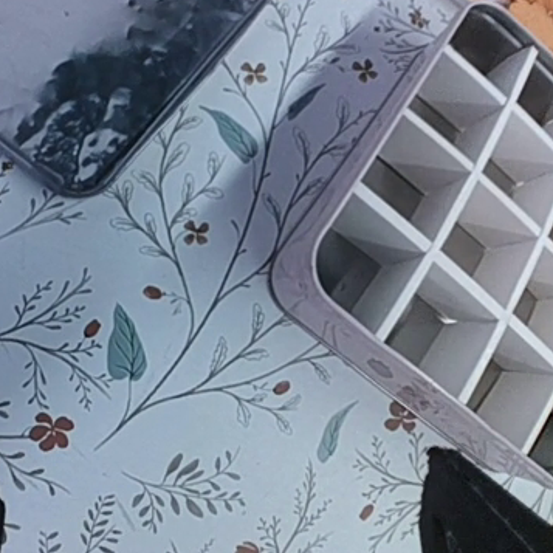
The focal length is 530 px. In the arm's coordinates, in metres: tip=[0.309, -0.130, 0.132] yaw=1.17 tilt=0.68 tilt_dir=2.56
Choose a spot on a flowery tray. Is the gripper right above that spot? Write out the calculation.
Flowery tray: at (477, 259)
Spot straight below the gripper: (169, 402)
Error right in the picture ~ 0.157 m
Error up in the picture ~ 0.063 m
Picture right, in the arm's axes = (cos(yaw), sin(yaw)) = (cos(1.17), sin(1.17)) = (0.390, 0.921)
Picture up, in the arm's axes = (-sin(yaw), cos(yaw)) = (-0.921, 0.390)
Move = error right * picture right + error up * picture up = 0.157 * (0.390, 0.921) + 0.063 * (-0.921, 0.390) = (0.003, 0.169) m
New position = tip + move = (0.309, -0.130) + (0.003, 0.169) = (0.312, 0.039) m
Distance to move = sqrt(0.003**2 + 0.169**2) = 0.169 m
Lined up (within 0.02 m)? 0.169 >= 0.02, so no
